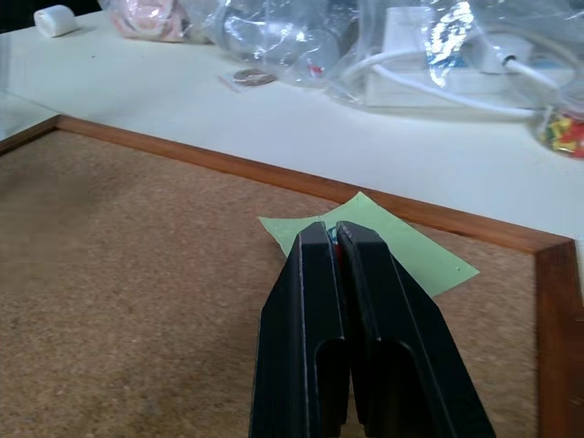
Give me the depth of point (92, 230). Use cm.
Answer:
19.8 cm or so.
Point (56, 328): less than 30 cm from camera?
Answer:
yes
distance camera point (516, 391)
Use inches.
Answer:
The camera is 4.9 in from point (516, 391).
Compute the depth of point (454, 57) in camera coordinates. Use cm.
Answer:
29.0 cm.
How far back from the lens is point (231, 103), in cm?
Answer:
Depth: 34.0 cm.
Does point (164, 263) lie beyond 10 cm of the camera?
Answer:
yes
